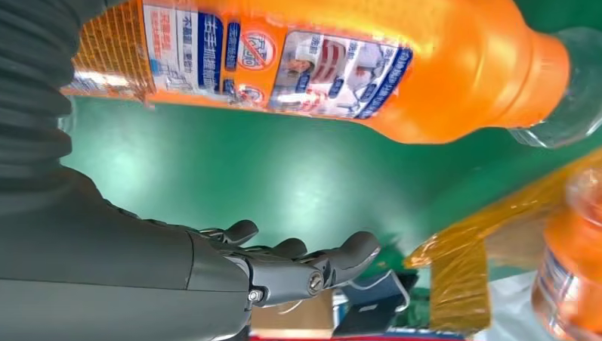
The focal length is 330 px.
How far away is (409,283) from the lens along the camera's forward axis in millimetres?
675

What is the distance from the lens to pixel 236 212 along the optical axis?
45.4 cm

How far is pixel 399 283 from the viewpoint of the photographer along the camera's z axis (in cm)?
66.6

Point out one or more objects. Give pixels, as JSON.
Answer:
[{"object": "lone bottle", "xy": [314, 62]}]

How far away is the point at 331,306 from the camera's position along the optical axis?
0.803m
